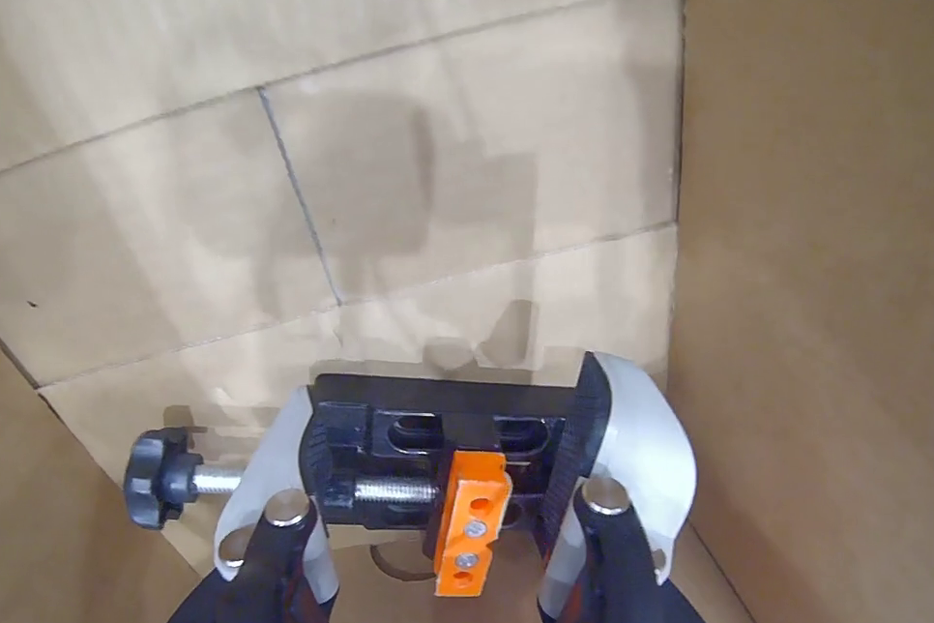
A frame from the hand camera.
Looking at a see-through print of this image from the printed side, is the black knob to the right or left of the orange sliding block at x=477, y=491? -> left
Which side of the black knob is the midpoint between the black knob and the orange sliding block at x=477, y=491, right or left? -> right
